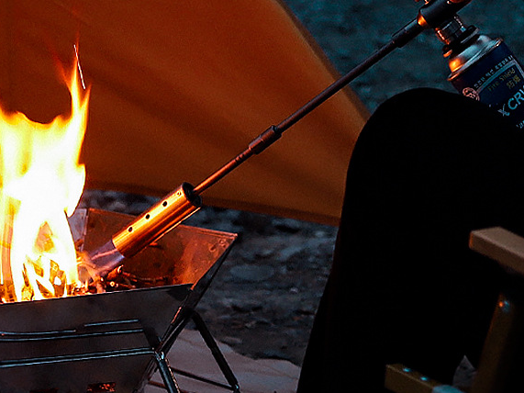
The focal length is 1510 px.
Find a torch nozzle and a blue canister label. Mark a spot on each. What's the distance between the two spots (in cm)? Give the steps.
Torch nozzle: at (146, 229), depth ≈ 155.7 cm
Blue canister label: at (510, 93), depth ≈ 149.1 cm
Difference across the image ≈ 38.8 cm
Depth difference = 155.7 - 149.1 = 6.6 cm
Total distance = sqrt(difference across the image^2 + depth difference^2) = sqrt(38.8^2 + 6.6^2) = 39.4 cm
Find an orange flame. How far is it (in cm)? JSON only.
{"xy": [22, 196], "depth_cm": 160.8}
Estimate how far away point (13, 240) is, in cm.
158.3
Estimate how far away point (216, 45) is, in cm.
174.3
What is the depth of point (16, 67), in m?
1.796
